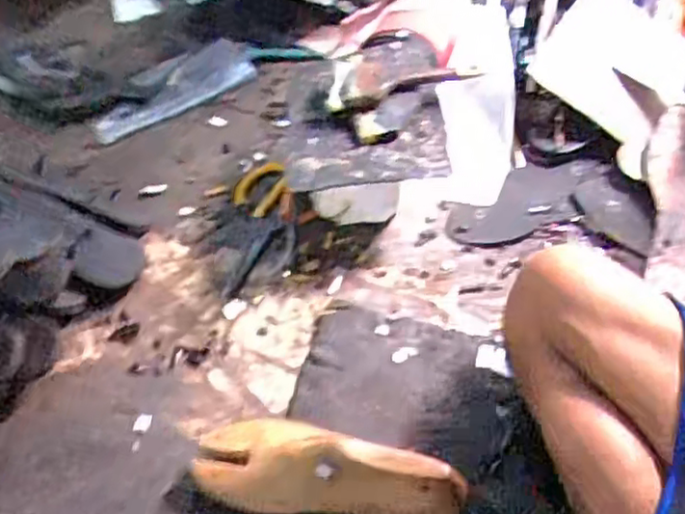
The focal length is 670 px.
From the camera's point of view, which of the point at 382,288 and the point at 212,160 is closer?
the point at 382,288

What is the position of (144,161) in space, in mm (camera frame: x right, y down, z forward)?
(-263, -128, 911)

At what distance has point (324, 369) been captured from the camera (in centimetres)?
67.4

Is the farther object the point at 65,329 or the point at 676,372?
the point at 65,329

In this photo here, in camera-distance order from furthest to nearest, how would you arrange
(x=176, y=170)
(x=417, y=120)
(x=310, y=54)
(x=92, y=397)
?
(x=310, y=54) > (x=176, y=170) > (x=417, y=120) > (x=92, y=397)

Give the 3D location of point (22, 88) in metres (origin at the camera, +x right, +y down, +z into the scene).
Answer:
(-0.492, -0.261, 1.054)

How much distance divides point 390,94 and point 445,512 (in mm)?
453

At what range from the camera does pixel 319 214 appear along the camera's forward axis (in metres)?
0.794

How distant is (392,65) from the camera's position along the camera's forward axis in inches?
31.46

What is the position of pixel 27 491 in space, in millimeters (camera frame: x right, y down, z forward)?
(-280, 208, 624)

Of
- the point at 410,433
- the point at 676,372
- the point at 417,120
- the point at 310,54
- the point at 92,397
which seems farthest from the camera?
the point at 310,54

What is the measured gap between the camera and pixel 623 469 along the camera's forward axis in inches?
18.39

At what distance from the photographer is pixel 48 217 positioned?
74.5 centimetres

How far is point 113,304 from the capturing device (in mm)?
750

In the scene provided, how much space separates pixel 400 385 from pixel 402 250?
0.178 meters

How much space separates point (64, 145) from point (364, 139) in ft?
1.434

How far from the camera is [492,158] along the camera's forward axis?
2.903 ft

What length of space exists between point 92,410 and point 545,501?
43.0cm

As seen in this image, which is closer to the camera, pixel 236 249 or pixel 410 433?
pixel 410 433

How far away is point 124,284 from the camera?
2.497 feet

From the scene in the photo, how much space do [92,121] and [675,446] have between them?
2.860ft

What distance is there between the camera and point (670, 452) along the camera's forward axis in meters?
0.462

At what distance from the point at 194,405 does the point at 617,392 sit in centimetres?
38.6
